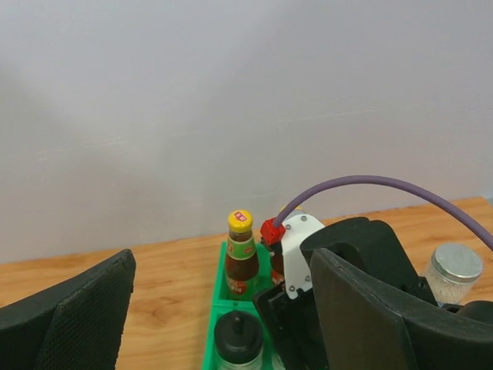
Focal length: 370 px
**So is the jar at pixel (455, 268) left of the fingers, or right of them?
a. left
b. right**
b

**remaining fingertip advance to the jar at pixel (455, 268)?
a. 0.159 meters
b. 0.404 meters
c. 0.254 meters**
a

